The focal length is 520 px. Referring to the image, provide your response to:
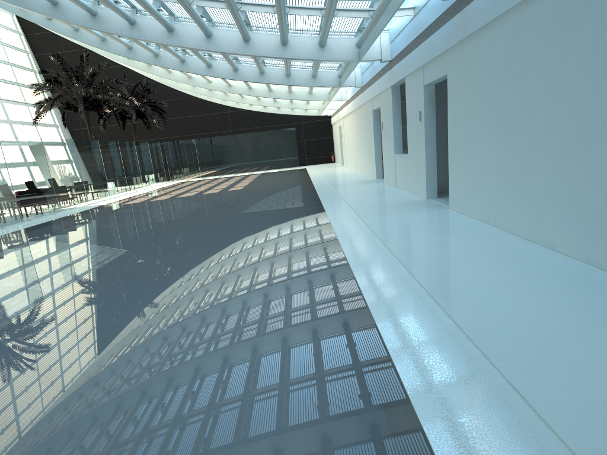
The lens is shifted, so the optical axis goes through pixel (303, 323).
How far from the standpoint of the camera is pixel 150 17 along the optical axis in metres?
12.9

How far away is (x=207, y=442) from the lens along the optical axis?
2.70m

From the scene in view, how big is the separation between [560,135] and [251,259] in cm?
400

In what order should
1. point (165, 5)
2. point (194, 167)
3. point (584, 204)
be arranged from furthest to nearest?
point (194, 167) → point (165, 5) → point (584, 204)

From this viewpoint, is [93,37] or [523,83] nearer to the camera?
[523,83]

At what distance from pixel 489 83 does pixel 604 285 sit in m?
3.95

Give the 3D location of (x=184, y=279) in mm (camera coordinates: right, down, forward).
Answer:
(-1488, -552, 6436)

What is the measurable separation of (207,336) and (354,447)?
6.98 feet

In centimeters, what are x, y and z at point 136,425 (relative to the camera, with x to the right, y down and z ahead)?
(-95, 58, 295)

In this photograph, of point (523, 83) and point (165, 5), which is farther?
point (165, 5)

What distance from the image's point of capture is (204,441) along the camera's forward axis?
270cm

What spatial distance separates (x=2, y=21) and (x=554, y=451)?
1618 inches

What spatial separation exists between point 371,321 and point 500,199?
3.91 metres

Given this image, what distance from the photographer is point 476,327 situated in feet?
12.2

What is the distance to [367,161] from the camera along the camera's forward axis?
66.5 ft

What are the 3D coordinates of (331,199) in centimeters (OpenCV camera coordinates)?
(74, -327, 1358)

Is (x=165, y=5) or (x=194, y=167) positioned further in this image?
(x=194, y=167)

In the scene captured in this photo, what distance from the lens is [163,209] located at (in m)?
16.3

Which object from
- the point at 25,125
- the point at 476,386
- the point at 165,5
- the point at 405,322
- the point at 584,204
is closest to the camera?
the point at 476,386

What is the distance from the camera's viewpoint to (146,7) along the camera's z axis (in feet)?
35.5

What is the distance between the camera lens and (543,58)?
5.44 m

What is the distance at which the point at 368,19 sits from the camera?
38.4ft

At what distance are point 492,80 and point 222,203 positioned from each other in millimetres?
10461
